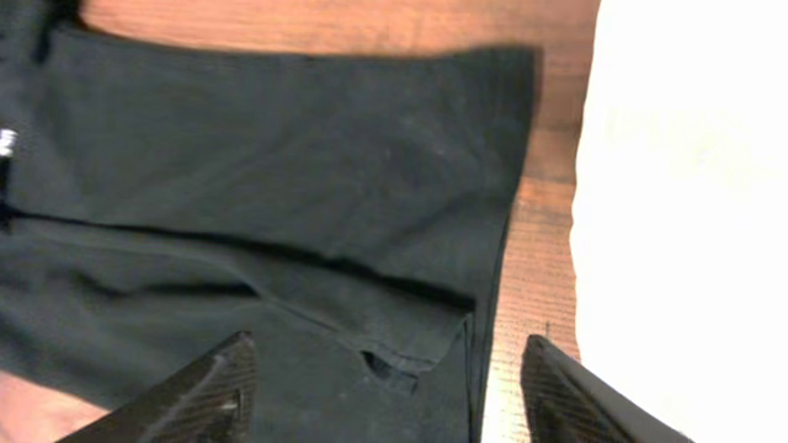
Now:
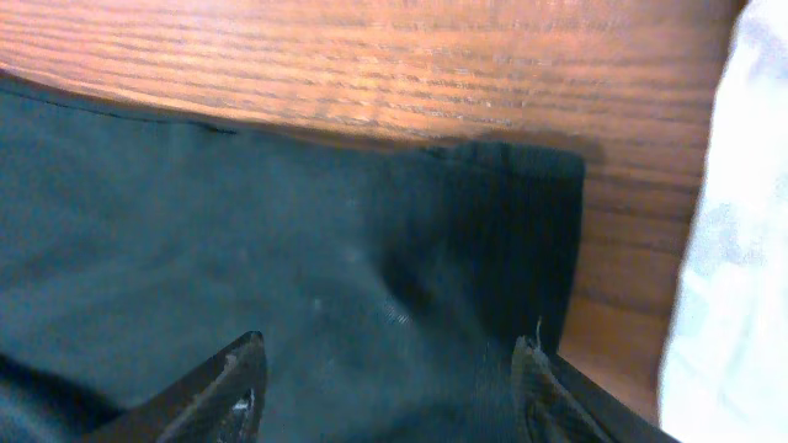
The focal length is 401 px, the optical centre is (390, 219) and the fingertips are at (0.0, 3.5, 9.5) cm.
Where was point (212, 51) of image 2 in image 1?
[297, 11]
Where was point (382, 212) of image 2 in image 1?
[426, 95]
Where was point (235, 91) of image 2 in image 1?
[317, 37]
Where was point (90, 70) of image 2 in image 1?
[200, 31]
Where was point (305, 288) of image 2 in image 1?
[380, 146]
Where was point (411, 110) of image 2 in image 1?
[436, 38]
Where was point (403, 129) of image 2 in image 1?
[431, 49]
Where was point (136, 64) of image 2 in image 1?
[238, 25]
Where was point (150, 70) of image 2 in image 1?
[250, 28]
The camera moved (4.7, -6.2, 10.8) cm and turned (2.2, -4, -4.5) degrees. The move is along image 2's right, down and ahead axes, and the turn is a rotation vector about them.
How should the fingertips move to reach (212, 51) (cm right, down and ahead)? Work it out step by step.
In image 1: (297, 11)
Lens distortion: small
With the camera's turn undone = (297, 11) rotated by (-2.2, 4, 4.5) degrees = (343, 27)
Disparity in x = 343 − 212 = 131 px
Pixels from centre = 343 − 390 = -47 px
Depth = (focal length × move right − pixels from centre × move ahead) ÷ disparity = (401 × 4.7 − (-47) × 10.8) ÷ 131 = (1884.7 − (-507.6)) ÷ 131 = 2392.3 ÷ 131 = 18.3 cm
Right of the camera = (x − centre x) × depth ÷ focal length = (212 − 390) × 18.3 ÷ 401 = -8.1 cm
Down from the camera = (y − centre y) × depth ÷ focal length = (51 − 219) × 18.3 ÷ 401 = -7.7 cm
From the fingertips = (right, down, depth) − fingertips = (-8.1, -7.7, 18.3) − (0.0, 3.5, 9.5) = (-8.1, -11.2, 8.8) cm
Between the fingers? no
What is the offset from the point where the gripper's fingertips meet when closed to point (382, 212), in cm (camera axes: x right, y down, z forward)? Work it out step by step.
In image 1: (426, 95)
Lens distortion: small
With the camera's turn undone = (426, 95) rotated by (-2.2, 4, 4.5) degrees = (463, 115)
Disparity in y = 115 − 212 = -97 px
Pixels from centre = 115 − 219 = -104 px
Depth = (focal length × move down − pixels from centre × move ahead) ÷ disparity = (401 × (-6.2) − (-104) × 10.8) ÷ (-97) = (-2486.2 − (-1123.2)) ÷ (-97) = -1363 ÷ (-97) = 14.1 cm
Right of the camera = (x − centre x) × depth ÷ focal length = (382 − 390) × 14.1 ÷ 401 = -0.3 cm
Down from the camera = (y − centre y) × depth ÷ focal length = (212 − 219) × 14.1 ÷ 401 = -0.2 cm
From the fingertips = (right, down, depth) − fingertips = (-0.3, -0.2, 14.1) − (0.0, 3.5, 9.5) = (-0.3, -3.7, 4.6) cm
Between the fingers? no
